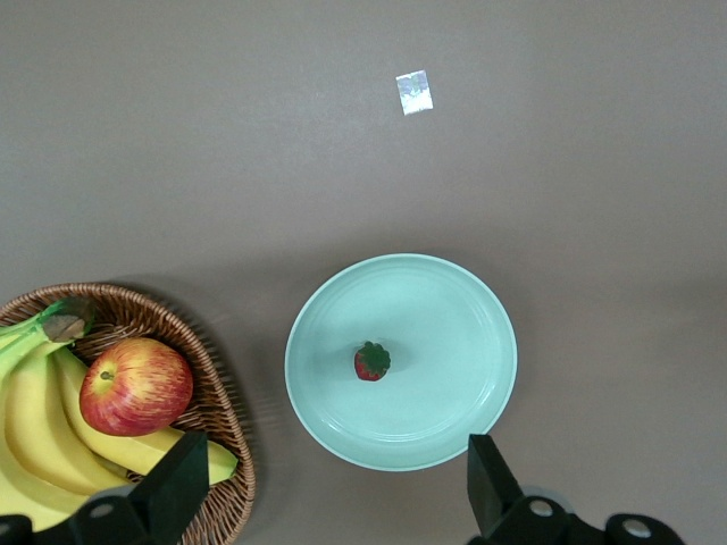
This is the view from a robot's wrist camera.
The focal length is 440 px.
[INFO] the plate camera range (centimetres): 38.5
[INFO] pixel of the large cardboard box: Can't see any large cardboard box
